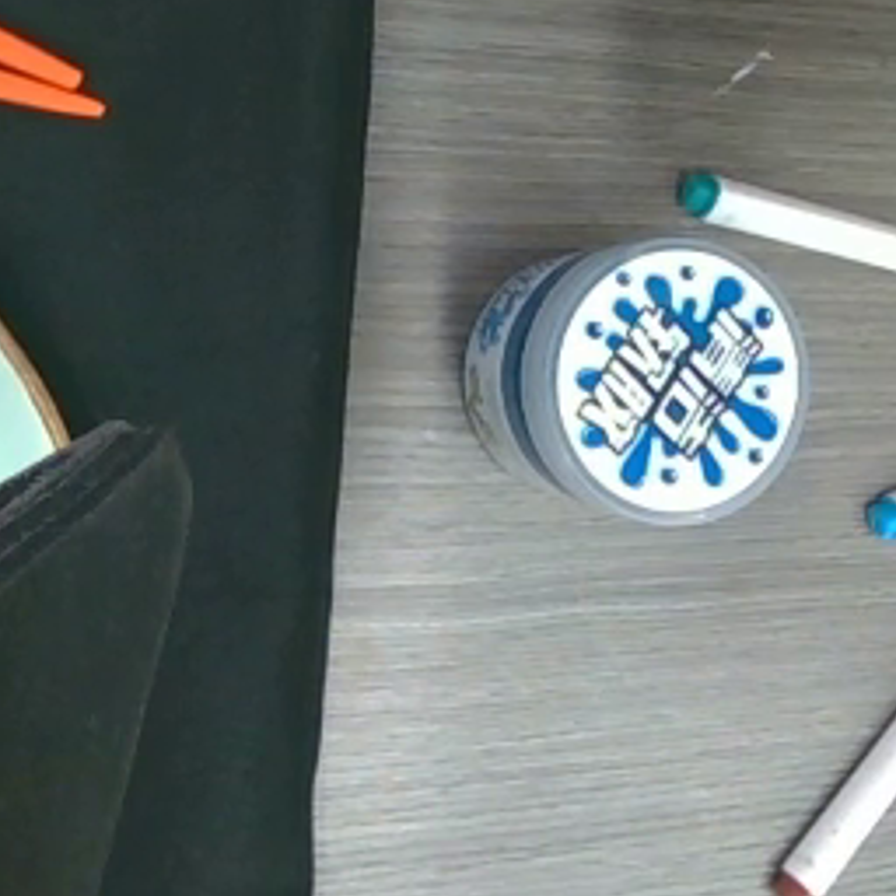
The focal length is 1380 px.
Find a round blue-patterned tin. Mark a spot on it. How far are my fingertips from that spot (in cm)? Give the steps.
Where the fingertips would meet: pixel (574, 456), depth ~ 14.9 cm
Round blue-patterned tin: pixel (628, 369), depth ~ 30.0 cm
Ahead = object depth - fingertip depth = 30.0 - 14.9 = 15.1 cm
Right of the fingertips ~ 0.8 cm
Down from the fingertips ~ 0.0 cm
Distance = sqrt(ahead**2 + right**2 + down**2) = sqrt(15.1**2 + 0.8**2 + 0.0**2) = 15.1 cm
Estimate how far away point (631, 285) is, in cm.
30.1
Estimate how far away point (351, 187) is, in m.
0.342
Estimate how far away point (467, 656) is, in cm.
35.5
